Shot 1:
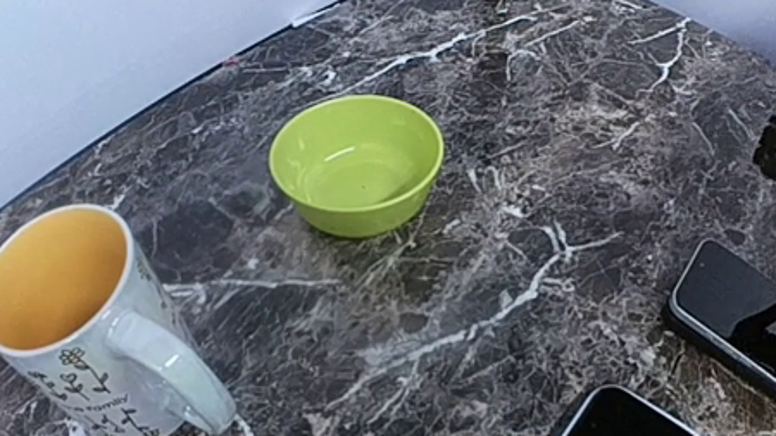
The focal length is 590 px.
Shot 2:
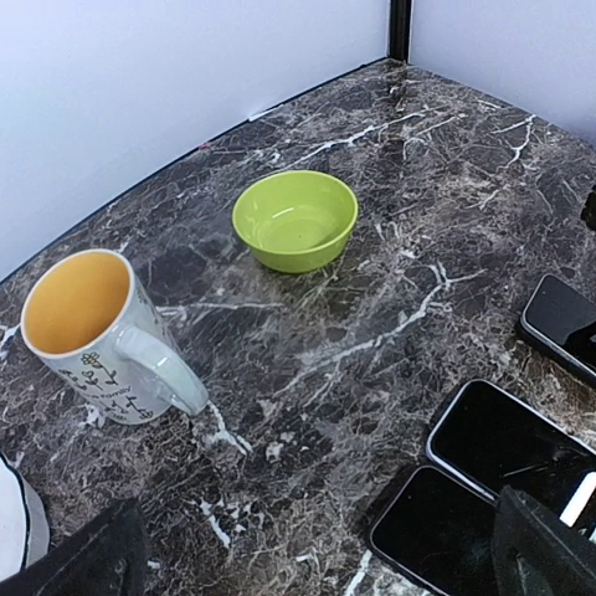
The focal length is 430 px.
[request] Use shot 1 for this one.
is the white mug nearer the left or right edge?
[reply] left
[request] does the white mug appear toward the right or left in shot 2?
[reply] left
